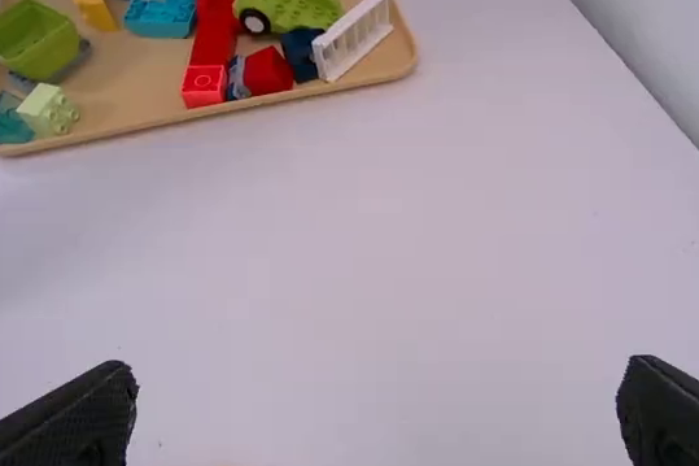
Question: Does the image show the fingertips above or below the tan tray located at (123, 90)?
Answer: below

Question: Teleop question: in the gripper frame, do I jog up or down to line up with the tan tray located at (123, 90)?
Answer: down

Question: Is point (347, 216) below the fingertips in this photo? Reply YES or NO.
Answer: NO

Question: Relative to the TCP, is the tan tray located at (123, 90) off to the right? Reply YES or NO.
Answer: NO

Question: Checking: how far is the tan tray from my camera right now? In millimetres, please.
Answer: roughly 446 mm

